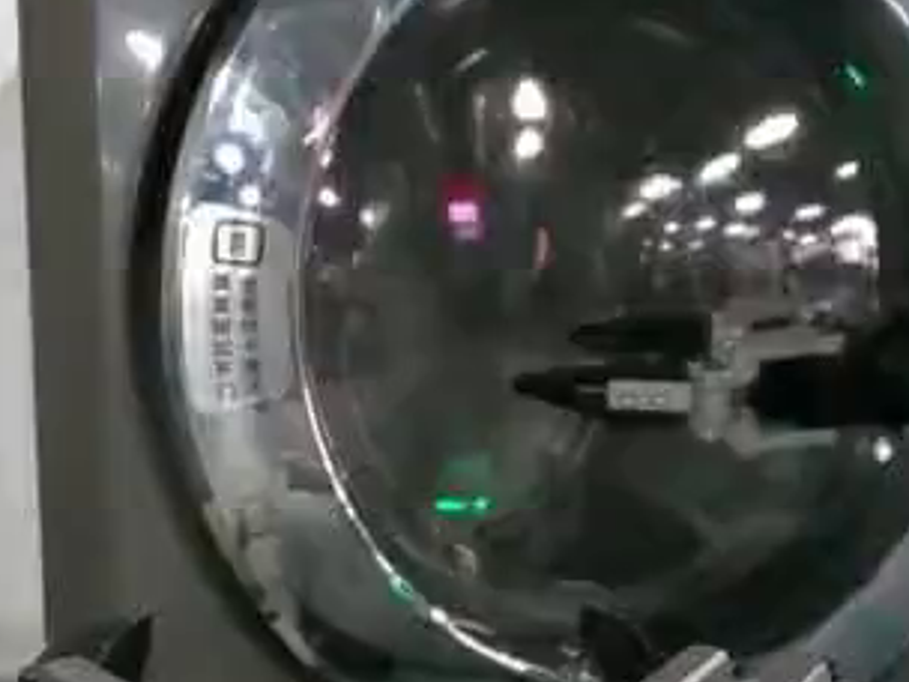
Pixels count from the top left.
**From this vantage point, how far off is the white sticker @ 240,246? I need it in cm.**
around 47.7 cm

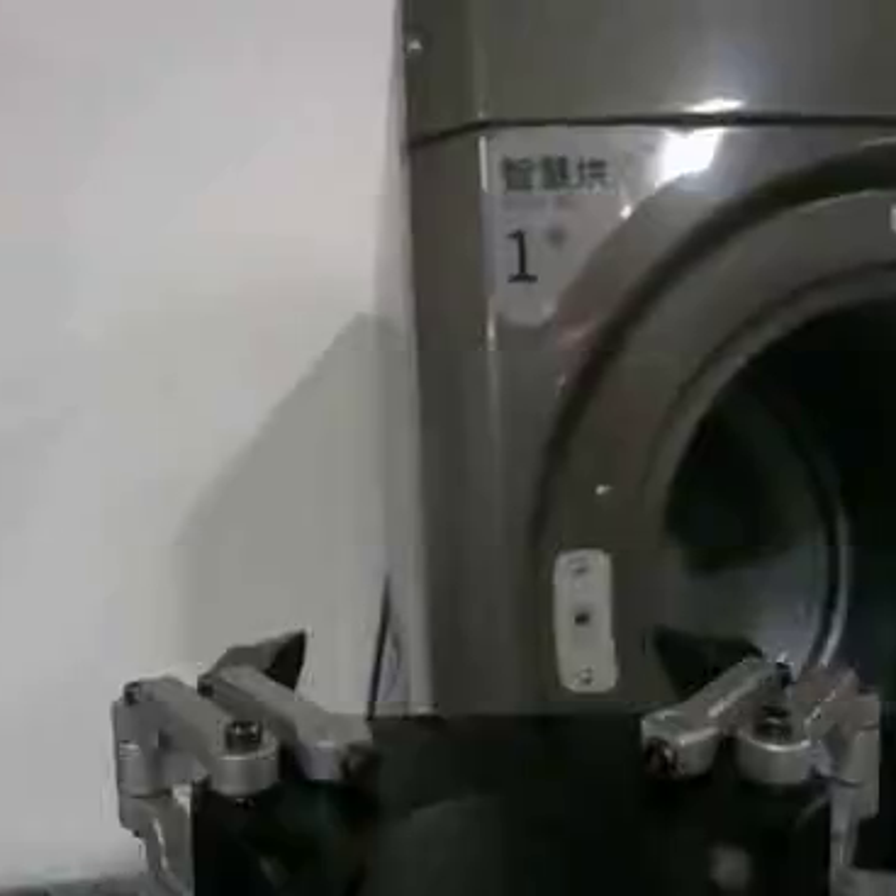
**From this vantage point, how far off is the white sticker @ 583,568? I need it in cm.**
around 48.4 cm

